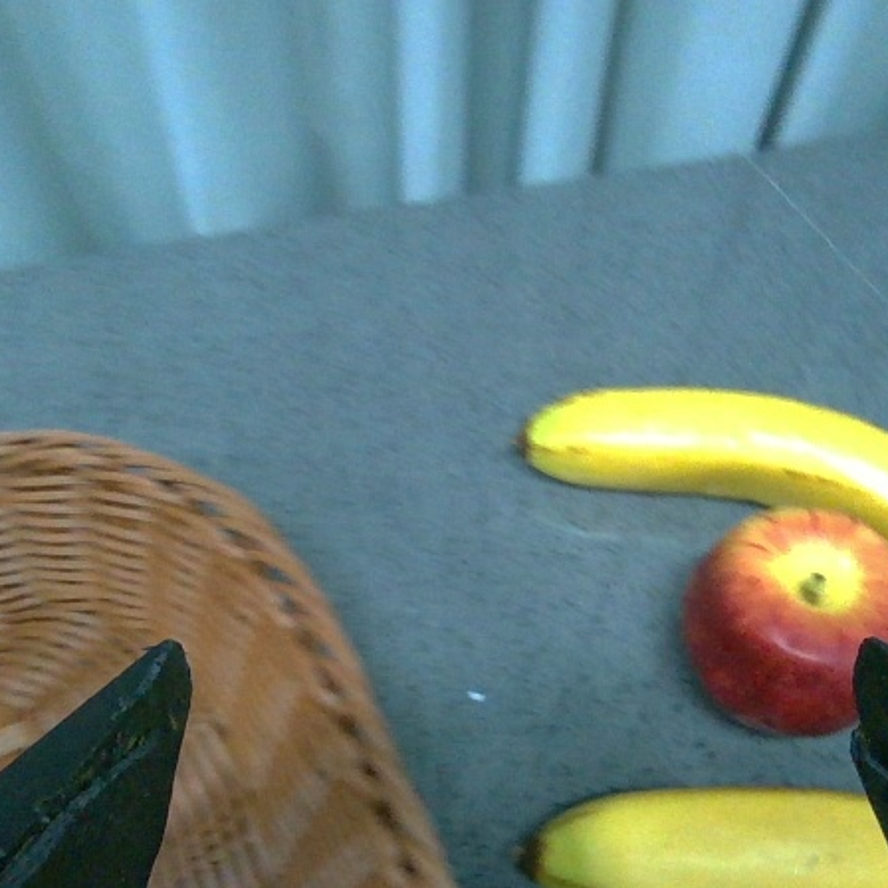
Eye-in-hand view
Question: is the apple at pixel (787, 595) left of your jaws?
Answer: No.

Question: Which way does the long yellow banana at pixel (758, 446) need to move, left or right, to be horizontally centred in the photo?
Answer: Left.

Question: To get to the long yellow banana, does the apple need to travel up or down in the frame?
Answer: Up.

